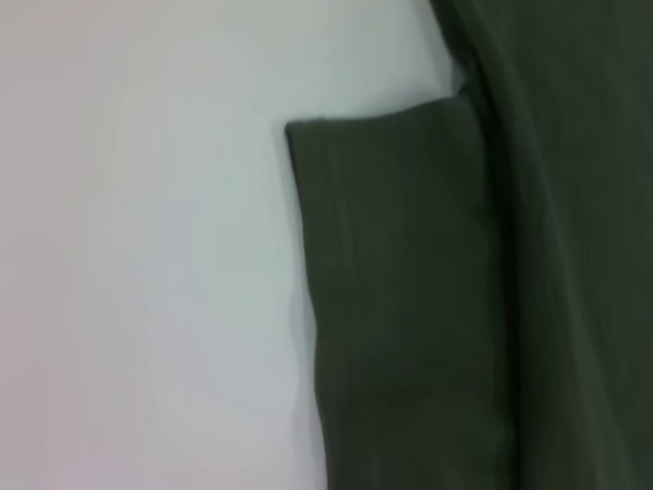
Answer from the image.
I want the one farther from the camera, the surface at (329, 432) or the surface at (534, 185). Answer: The surface at (534, 185).
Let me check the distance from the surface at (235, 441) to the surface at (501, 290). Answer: 12 cm.
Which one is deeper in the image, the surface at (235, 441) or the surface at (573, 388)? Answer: The surface at (573, 388).
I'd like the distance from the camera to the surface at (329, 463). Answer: 21 cm.
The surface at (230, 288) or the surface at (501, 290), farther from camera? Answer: The surface at (501, 290).
